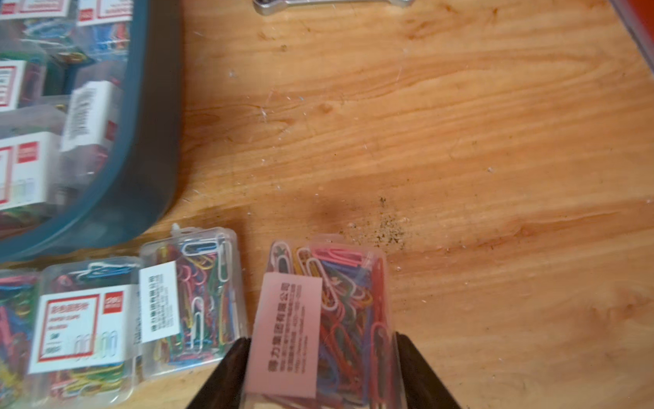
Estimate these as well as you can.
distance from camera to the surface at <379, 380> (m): 0.078
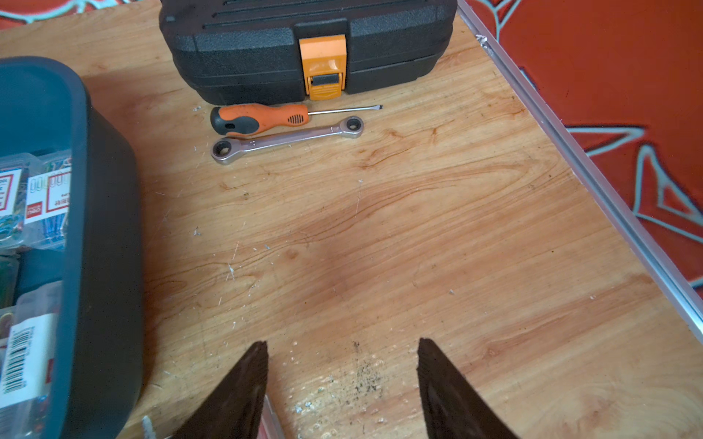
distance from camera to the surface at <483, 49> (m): 0.279
